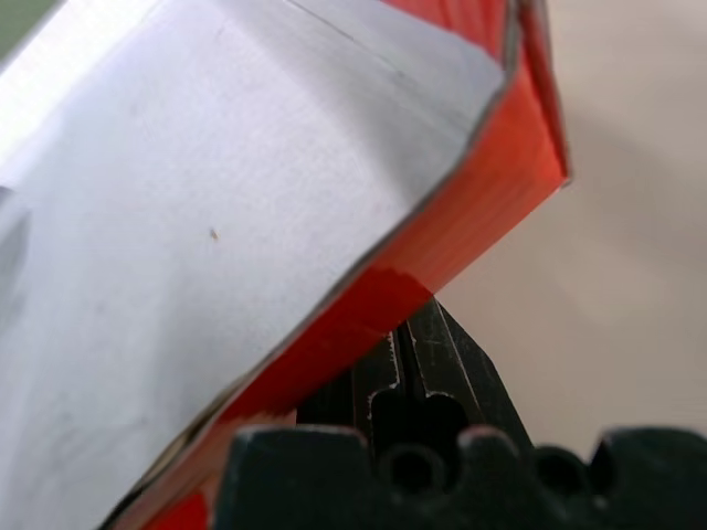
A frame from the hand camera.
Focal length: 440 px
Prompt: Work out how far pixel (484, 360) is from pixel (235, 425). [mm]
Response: About 43 millimeters.

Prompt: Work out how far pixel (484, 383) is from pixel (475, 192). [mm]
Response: About 44 millimeters.

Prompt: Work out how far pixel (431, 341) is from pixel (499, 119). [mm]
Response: About 55 millimeters.

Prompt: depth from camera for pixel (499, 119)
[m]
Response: Somewhere near 0.100 meters.

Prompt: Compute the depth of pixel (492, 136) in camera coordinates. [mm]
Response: Maybe 95 millimeters.

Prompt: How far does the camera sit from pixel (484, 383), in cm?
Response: Looks like 6.8 centimeters.

